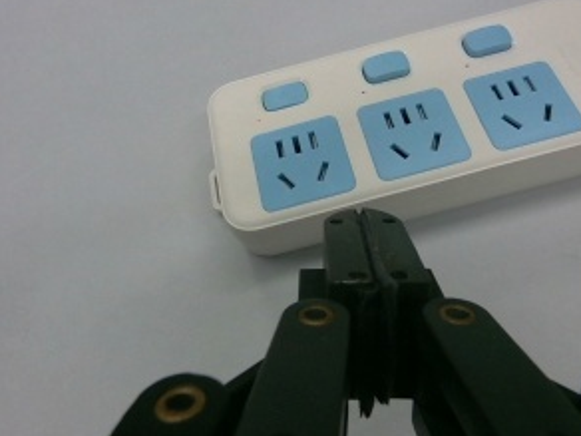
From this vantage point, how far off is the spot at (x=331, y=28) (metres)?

About 0.227 metres

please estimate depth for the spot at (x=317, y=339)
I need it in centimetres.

About 6.7 centimetres

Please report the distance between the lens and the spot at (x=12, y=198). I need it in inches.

About 8.5 inches

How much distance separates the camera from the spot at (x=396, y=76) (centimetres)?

About 16.7 centimetres

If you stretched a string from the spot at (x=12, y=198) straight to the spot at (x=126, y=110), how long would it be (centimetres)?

About 6.8 centimetres

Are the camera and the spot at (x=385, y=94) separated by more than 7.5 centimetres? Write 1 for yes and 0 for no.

1

